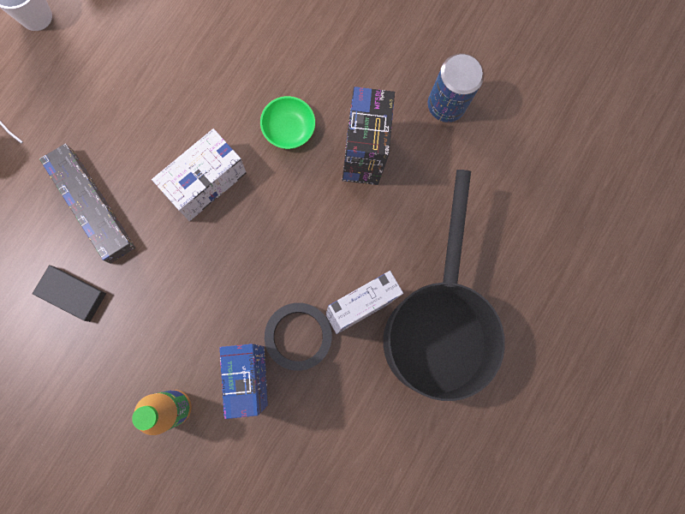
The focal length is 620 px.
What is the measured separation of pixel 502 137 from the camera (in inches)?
41.40

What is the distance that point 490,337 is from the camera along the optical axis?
3.150 feet

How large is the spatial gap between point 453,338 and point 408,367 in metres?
0.084

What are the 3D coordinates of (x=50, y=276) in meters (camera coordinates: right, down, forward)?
(-0.449, 0.030, 0.956)

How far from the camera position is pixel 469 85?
933 mm

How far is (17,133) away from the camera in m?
1.017

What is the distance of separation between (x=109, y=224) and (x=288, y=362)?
34.9 cm

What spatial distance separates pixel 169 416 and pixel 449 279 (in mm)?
436

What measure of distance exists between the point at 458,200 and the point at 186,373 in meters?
0.494

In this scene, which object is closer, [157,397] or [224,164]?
[157,397]

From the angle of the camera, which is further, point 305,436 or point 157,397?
point 305,436

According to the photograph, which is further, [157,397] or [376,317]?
[376,317]

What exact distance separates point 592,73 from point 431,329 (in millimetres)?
530

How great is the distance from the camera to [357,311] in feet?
2.640

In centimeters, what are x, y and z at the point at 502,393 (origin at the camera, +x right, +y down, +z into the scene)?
(25.2, 21.6, 98.4)

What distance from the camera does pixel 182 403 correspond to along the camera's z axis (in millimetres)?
906

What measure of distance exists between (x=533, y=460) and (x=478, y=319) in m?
0.234

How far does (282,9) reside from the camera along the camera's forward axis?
1.072 m

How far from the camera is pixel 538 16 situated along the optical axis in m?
1.090

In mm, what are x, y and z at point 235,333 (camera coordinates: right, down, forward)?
(-168, 121, 981)

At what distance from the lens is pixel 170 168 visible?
938 mm
